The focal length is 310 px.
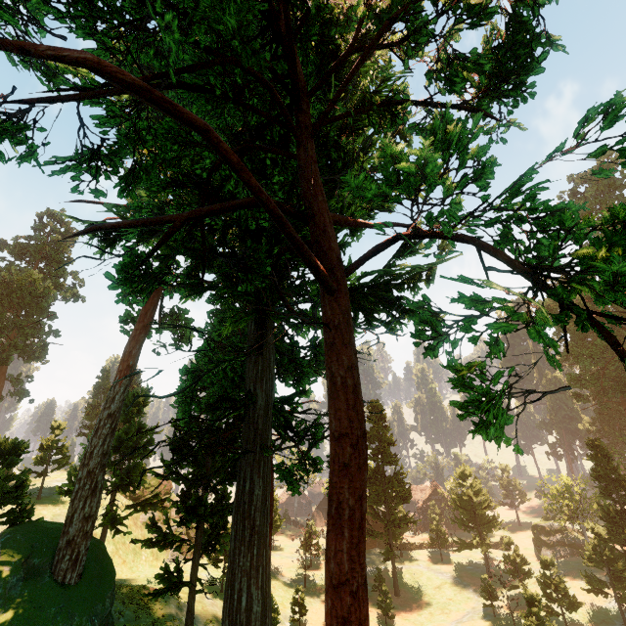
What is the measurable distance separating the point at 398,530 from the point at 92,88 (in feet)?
183

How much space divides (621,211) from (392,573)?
5325cm

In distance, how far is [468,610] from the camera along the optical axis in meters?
36.5

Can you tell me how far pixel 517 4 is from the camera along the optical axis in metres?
5.12

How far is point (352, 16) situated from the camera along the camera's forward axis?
653cm

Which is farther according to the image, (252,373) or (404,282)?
(404,282)

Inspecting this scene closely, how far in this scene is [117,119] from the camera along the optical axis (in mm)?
4590

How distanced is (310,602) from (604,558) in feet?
103

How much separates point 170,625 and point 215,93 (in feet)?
115

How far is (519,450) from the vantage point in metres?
3.46

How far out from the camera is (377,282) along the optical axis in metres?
16.7

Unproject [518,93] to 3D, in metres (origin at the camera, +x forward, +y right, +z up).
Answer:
(5.33, 3.51, 3.74)

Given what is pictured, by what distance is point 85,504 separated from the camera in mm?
18906

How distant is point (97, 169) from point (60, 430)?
47.9 meters

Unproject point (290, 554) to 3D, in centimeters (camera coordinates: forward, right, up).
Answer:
(5409, -397, -4167)

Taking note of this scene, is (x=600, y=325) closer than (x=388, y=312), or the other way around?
(x=600, y=325)

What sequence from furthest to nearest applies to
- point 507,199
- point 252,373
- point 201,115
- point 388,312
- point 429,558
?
point 429,558, point 388,312, point 252,373, point 201,115, point 507,199

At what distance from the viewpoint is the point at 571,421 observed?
71250 millimetres

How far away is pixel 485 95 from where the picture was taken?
18.8 ft

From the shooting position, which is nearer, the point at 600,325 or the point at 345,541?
the point at 600,325

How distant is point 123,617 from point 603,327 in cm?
3485

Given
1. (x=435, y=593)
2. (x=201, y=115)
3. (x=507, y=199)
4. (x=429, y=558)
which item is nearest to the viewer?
(x=507, y=199)

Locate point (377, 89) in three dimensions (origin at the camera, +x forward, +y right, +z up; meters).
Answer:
(8.85, 1.81, 6.32)
